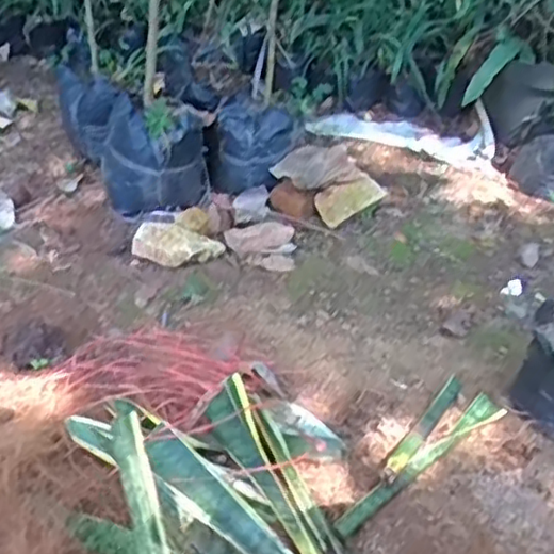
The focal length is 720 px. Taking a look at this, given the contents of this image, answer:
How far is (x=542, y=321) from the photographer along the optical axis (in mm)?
967

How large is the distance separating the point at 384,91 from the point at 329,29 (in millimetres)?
233

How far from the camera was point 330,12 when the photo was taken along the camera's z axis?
5.728 feet

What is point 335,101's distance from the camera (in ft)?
5.322

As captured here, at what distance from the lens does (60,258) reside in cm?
120.0

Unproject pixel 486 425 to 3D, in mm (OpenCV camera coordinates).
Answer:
(270, 192, 913)

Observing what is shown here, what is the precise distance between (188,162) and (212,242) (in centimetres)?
17.2

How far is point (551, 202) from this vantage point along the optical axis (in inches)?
53.02

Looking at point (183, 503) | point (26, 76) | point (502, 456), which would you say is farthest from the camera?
point (26, 76)

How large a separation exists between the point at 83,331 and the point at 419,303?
0.516m

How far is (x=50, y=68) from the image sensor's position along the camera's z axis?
179.0cm

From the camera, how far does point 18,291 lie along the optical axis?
113.0 cm

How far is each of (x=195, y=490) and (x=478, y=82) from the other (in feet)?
3.594

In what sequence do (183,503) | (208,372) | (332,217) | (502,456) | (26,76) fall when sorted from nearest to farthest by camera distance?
(183,503) < (502,456) < (208,372) < (332,217) < (26,76)

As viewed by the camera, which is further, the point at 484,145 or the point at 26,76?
the point at 26,76

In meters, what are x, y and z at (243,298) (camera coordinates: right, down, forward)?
(-0.052, 0.034, 1.125)

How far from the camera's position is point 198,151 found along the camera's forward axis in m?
1.272

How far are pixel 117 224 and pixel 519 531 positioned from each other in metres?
0.846

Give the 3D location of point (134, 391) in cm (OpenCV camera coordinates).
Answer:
(-17.2, 13.9, 87.5)

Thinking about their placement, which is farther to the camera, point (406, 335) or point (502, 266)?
point (502, 266)

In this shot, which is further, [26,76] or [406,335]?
[26,76]

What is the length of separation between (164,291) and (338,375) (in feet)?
1.049

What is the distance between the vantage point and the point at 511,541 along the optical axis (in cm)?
77.2
